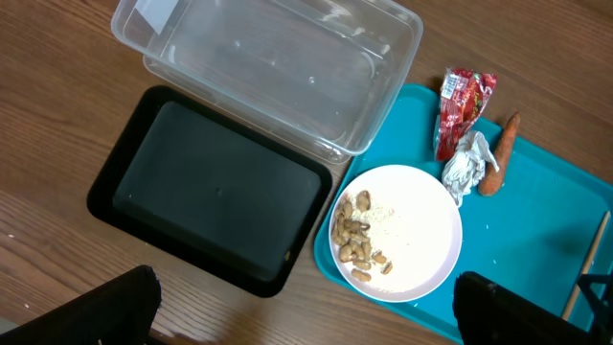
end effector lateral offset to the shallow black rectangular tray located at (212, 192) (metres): left 0.13
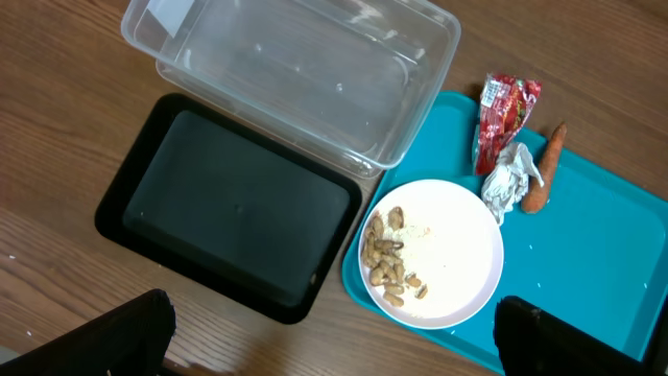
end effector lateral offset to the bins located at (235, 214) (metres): left 0.13
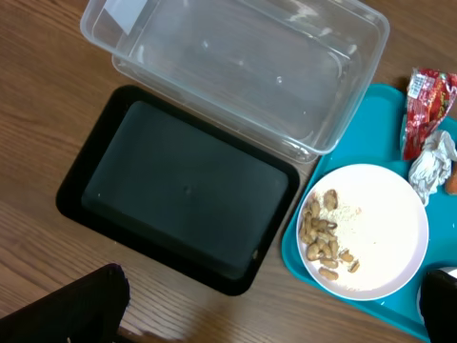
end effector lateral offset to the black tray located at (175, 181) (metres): left 0.14
